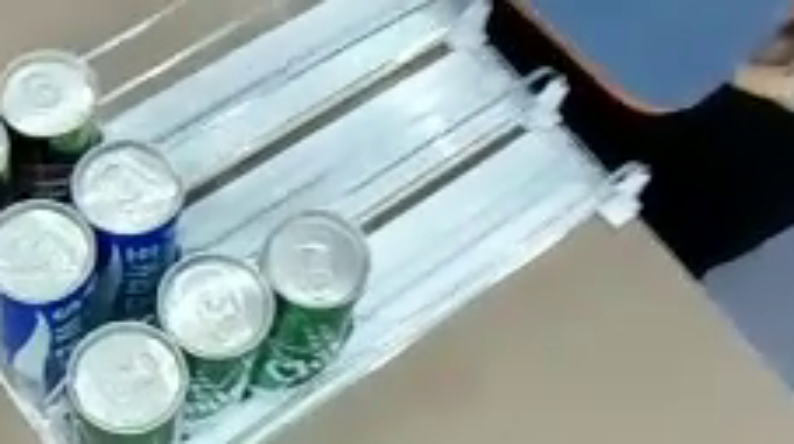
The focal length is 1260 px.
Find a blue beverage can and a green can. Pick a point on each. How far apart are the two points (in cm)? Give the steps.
Blue beverage can: pixel (127, 190), depth ~ 58.5 cm
Green can: pixel (127, 375), depth ~ 54.6 cm
Gap across the image ~ 8.3 cm
Depth gap = 58.5 - 54.6 = 3.9 cm
Straight-line distance = sqrt(gap across the image**2 + depth gap**2) = sqrt(8.3**2 + 3.9**2) = 9.2 cm
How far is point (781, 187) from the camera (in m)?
0.872
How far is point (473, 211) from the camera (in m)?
0.750
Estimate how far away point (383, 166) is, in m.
0.758
